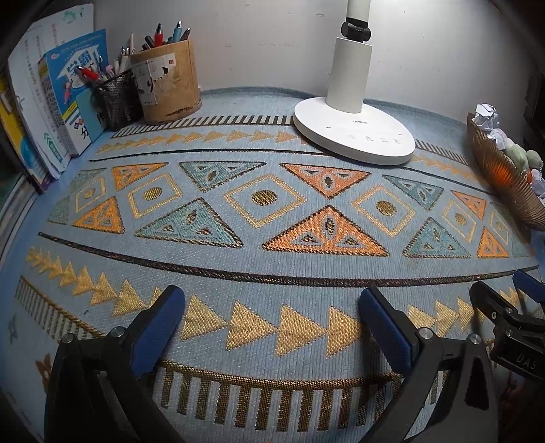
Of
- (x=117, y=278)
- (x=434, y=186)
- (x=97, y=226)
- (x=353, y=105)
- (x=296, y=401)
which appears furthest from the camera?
(x=353, y=105)

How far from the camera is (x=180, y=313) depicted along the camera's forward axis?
100 mm

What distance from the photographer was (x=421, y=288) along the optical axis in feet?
0.365

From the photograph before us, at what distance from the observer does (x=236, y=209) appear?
5.96 inches

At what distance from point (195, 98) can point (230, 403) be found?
34.2cm

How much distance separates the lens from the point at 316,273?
0.399ft

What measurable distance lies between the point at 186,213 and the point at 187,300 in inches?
2.65

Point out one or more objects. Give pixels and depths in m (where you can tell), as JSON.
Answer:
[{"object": "cork-coloured pen holder", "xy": [166, 82], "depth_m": 0.202}, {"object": "black mesh cup", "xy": [118, 97]}]

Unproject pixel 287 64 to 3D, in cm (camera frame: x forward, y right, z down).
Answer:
(24.8, 2.6, -24.9)

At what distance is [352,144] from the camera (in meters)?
0.179

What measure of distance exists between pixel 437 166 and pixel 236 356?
297 millimetres

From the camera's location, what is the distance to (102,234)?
13.7 cm

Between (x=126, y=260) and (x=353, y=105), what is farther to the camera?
(x=353, y=105)

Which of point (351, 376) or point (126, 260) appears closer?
point (351, 376)

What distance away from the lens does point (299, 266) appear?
12.4 centimetres

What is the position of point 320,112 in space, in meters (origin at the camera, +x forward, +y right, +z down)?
(0.221, 0.060, -0.139)

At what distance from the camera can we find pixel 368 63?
0.173 meters

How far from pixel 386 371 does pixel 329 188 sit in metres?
0.140
